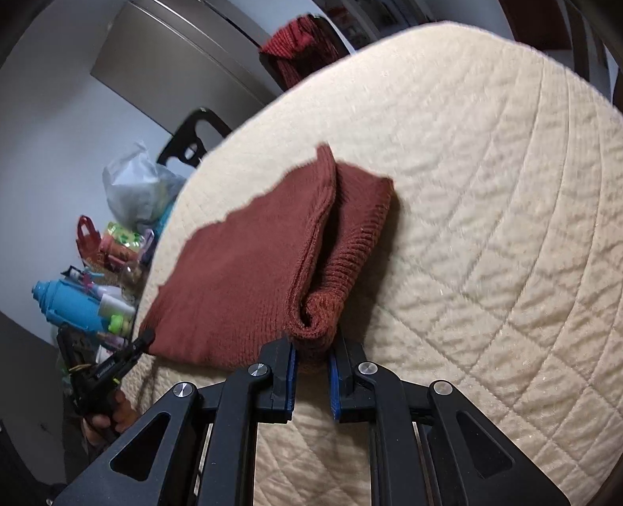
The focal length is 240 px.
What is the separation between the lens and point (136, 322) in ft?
1.553

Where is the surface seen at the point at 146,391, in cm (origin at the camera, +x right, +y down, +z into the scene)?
(-27.4, 22.6, 28.7)

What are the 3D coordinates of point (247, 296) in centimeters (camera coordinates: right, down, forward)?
(-5.0, 3.3, 18.3)

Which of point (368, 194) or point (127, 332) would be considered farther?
point (127, 332)

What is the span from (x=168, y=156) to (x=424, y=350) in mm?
1127

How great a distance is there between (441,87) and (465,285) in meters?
0.230

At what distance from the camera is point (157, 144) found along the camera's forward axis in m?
1.084

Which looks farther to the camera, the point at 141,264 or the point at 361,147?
the point at 141,264

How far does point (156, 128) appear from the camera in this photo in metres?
1.080

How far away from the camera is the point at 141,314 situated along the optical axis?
1.538 ft

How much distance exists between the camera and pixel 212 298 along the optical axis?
0.710 feet

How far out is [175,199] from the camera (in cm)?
88.4

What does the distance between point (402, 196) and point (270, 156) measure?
0.274 metres

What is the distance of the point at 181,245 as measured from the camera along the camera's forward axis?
465mm

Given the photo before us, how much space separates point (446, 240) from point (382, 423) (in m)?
0.114

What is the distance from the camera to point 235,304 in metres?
0.186

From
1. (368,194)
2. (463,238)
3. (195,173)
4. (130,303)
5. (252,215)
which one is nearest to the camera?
(463,238)

